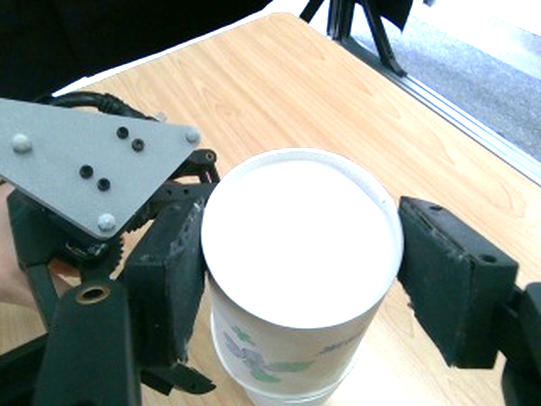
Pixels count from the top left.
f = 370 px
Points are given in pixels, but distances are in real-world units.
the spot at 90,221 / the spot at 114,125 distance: 34 mm
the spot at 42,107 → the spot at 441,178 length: 362 mm
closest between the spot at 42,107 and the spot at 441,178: the spot at 42,107
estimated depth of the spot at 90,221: 124 mm
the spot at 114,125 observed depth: 127 mm
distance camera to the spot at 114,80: 494 mm
